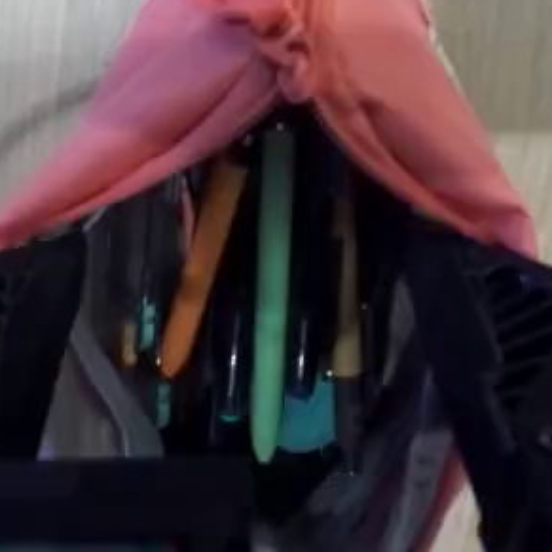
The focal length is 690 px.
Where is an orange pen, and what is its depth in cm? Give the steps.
Position in the image: (220, 200)
Opposite edges: (165, 376), (232, 162)
Span in the image = √((232 − 165)² + (376 − 162)²) = 224 px
Actual span ≈ 7.5 cm
Distance = focal length × actual span / span in the image = 690 × 7.5 / 224 = 23.1 cm
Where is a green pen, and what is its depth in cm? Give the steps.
Position in the image: (279, 141)
Opposite edges: (264, 462), (279, 126)
Span in the image = √((279 − 264)² + (462 − 126)²) = 336 px
Actual span ≈ 11.2 cm
Distance = focal length × actual span / span in the image = 690 × 11.2 / 336 = 23.0 cm
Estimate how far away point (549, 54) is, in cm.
23.6
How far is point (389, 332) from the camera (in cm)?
23.6
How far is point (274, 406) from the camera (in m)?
0.229
